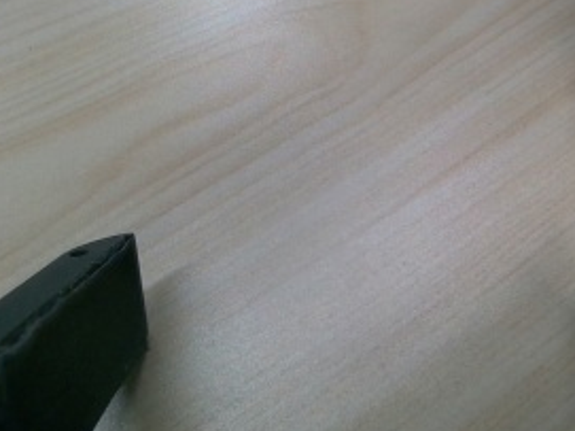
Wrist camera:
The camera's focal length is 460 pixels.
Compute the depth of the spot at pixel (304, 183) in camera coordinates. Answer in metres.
I'd estimate 0.120 metres.

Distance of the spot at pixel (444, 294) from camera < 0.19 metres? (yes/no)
yes

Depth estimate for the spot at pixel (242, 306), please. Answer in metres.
It's 0.107 metres away.

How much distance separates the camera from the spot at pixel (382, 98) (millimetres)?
131 millimetres from the camera.

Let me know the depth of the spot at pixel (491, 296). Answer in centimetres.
It's roughly 10.4 centimetres from the lens.

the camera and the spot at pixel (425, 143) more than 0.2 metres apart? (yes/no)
no

